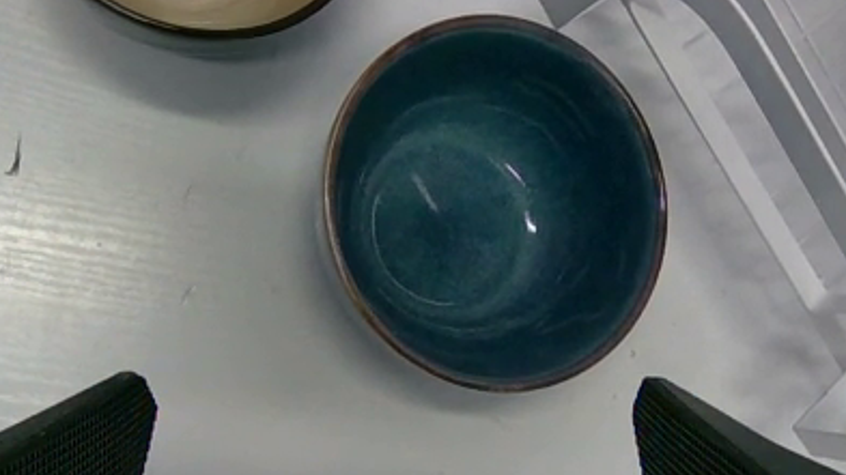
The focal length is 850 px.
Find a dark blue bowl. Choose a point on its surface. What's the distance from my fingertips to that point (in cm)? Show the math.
Where the fingertips would meet: at (389, 391), depth ≈ 14.9 cm
Dark blue bowl: at (494, 200), depth ≈ 37.2 cm
Ahead = object depth - fingertip depth = 37.2 - 14.9 = 22.3 cm
Right of the fingertips ≈ 3.7 cm
Down from the fingertips ≈ -5.8 cm
Straight-line distance = √(ahead² + right² + down²) = √(22.3² + 3.7² + (-5.8)²) = 23.3 cm
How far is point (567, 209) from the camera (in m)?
0.367
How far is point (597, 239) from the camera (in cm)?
35.3
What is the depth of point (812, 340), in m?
0.442
